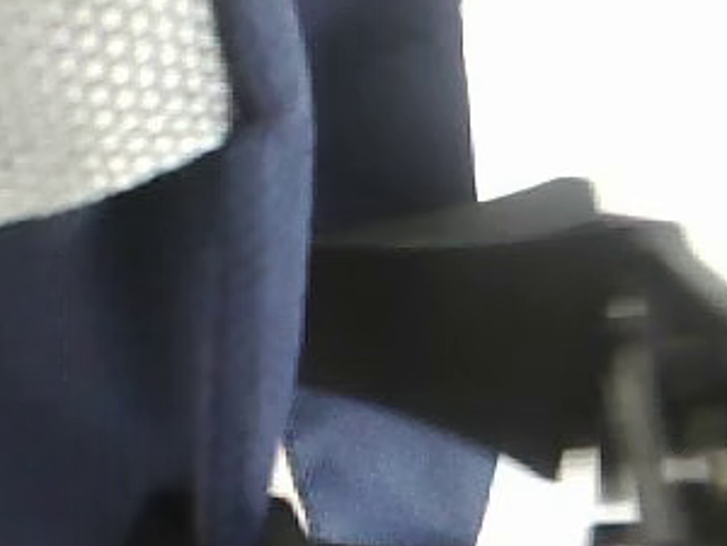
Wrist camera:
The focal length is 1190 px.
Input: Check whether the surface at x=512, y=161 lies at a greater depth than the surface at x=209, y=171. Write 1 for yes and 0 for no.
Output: 1
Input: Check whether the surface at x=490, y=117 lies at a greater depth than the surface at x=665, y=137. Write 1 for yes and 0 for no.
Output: 0
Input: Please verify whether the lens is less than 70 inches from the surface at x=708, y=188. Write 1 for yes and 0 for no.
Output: 1
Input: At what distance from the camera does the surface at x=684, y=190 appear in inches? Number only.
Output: 27.8
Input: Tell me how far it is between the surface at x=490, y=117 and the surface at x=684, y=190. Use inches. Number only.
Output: 7.8
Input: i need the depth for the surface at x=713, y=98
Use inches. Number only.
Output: 28.6
